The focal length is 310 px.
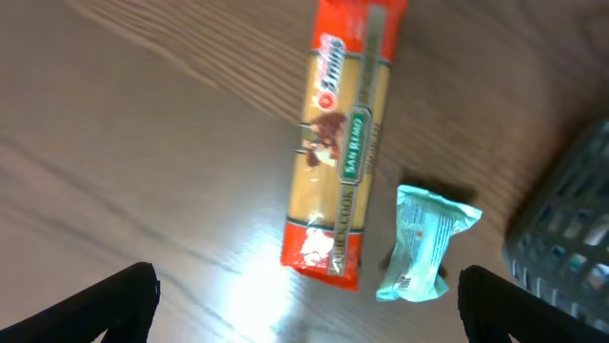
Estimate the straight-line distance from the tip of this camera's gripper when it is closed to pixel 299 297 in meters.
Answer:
0.299

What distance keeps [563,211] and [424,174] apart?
0.413ft

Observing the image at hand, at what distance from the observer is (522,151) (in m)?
0.336

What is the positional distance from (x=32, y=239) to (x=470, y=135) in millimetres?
552

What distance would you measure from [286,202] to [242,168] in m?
0.066

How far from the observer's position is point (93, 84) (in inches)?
14.64

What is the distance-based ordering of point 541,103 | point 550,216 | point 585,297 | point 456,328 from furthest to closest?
point 456,328
point 541,103
point 550,216
point 585,297

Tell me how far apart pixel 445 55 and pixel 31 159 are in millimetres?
514

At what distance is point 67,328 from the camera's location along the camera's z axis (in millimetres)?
63

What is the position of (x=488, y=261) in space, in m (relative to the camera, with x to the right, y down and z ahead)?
(0.206, 0.102, 0.348)

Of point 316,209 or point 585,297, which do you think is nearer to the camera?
point 585,297

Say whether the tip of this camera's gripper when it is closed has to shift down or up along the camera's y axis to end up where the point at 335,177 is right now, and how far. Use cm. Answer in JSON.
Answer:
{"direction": "up", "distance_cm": 2.8}

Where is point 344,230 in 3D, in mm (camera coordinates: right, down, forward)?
(40, 61, 325)

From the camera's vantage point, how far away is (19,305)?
404 millimetres

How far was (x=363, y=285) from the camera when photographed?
362mm

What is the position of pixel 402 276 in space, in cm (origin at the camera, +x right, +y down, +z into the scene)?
(9.9, 10.7, 31.5)

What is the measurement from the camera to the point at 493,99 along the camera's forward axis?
335mm

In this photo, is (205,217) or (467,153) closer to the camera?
(467,153)

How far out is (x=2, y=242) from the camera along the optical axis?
39.8 cm

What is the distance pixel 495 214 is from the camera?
0.344 meters

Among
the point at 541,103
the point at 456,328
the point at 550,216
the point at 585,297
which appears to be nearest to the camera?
the point at 585,297

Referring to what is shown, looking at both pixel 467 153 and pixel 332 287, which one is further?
pixel 332 287

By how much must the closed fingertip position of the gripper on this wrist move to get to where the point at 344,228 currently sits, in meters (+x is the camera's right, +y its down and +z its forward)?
(0.041, 0.025, 0.230)

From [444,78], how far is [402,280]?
22.1 cm

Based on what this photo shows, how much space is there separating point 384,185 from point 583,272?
7.12 inches

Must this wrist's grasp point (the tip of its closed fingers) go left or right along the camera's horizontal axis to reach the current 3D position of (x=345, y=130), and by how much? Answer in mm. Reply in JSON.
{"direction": "right", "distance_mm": 41}

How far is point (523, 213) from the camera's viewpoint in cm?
33.2
